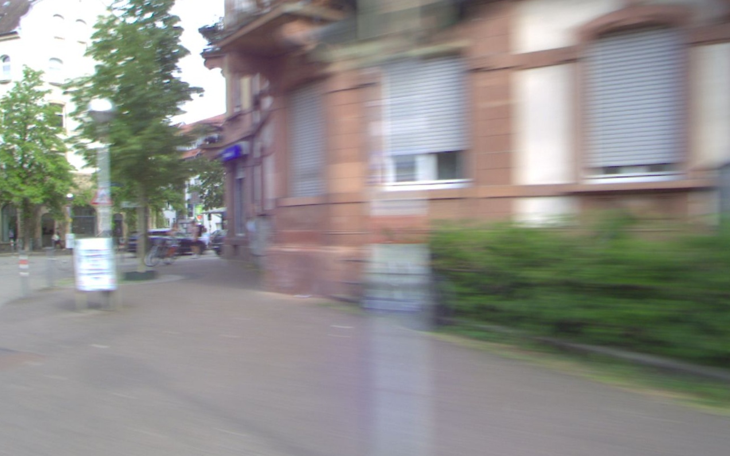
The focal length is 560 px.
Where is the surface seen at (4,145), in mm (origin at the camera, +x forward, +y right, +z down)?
(34178, -23442, -5193)

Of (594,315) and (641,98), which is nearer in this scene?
(594,315)

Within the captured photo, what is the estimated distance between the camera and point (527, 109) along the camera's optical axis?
8.64 meters

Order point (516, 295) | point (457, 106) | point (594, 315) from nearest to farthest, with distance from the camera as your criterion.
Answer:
point (594, 315)
point (516, 295)
point (457, 106)

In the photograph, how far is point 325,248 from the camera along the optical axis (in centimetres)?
967

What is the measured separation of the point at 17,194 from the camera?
1287 inches

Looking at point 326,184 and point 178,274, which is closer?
point 326,184

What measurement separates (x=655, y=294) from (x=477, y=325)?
78.5 inches

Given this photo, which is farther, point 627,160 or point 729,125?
point 627,160

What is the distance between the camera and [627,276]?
548cm

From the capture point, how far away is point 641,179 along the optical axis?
8.38 metres

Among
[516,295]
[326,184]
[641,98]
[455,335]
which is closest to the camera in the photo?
[516,295]

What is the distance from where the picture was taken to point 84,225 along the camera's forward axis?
4752 cm

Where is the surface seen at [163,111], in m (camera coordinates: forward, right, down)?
(14.47, -5.37, -2.97)

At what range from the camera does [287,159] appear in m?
10.7

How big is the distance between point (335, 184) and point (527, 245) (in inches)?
165

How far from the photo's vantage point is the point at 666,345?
512 centimetres

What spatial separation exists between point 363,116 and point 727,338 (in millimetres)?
6012

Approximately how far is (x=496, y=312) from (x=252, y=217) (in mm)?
11957

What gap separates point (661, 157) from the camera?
27.0 feet

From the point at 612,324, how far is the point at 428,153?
452cm

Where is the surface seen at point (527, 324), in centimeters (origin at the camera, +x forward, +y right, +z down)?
(623, 171, 99)

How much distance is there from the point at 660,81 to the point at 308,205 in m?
5.59
